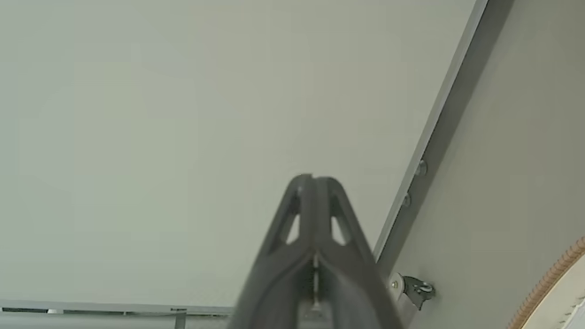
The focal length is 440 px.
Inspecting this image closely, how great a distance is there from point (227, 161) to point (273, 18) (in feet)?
0.907

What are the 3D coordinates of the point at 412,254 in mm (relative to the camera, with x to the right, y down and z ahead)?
(283, 208, 993)

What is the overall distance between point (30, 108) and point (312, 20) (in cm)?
47.6

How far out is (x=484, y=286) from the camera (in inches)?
29.14

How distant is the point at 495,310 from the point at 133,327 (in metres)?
0.730

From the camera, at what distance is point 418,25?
2.393 feet

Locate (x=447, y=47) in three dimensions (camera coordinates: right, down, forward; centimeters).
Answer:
(27.1, -20.5, 75.7)

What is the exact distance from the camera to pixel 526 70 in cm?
71.4

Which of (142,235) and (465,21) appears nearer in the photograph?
(465,21)

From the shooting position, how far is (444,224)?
0.885 meters

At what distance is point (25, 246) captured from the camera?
0.854 meters

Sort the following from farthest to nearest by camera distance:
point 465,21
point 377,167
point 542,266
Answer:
point 377,167
point 465,21
point 542,266

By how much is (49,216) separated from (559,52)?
0.924 meters

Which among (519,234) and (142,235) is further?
(142,235)

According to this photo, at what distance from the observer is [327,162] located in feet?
2.810

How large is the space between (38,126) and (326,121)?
0.491m

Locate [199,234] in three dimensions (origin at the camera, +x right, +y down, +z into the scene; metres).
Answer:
(-0.194, 0.147, 0.912)

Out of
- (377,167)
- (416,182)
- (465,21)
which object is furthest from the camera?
(416,182)

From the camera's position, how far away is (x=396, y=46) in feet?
2.441

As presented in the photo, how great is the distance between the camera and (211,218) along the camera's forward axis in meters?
0.894

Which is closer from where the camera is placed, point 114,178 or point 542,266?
point 542,266

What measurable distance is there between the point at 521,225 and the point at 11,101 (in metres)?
0.835

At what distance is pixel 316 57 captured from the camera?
73.9 cm
